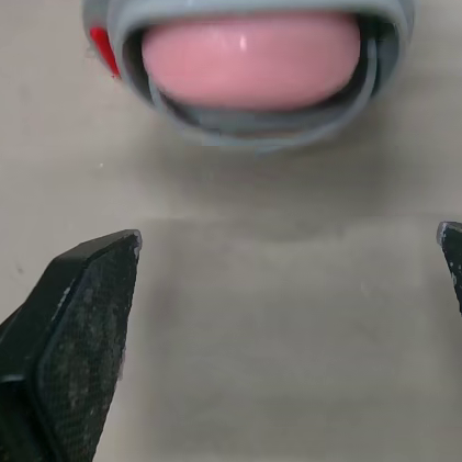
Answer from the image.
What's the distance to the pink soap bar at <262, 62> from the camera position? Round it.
8 cm
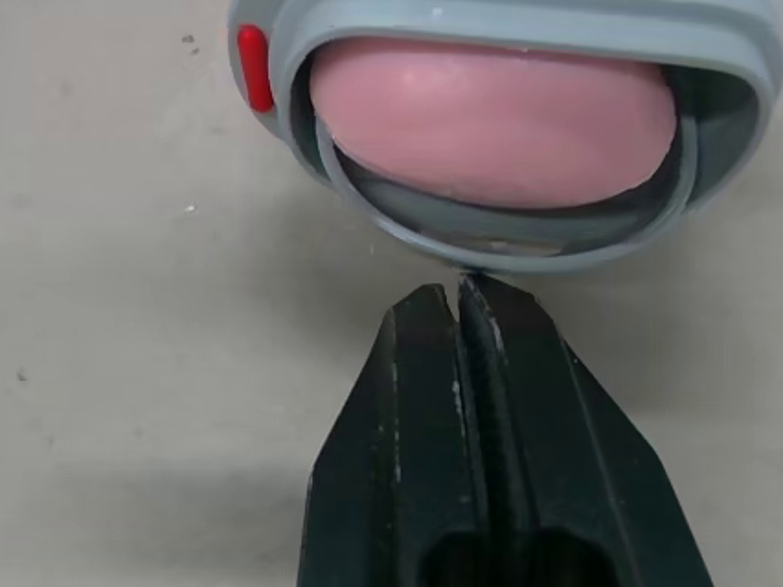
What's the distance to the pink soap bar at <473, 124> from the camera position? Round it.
8 cm
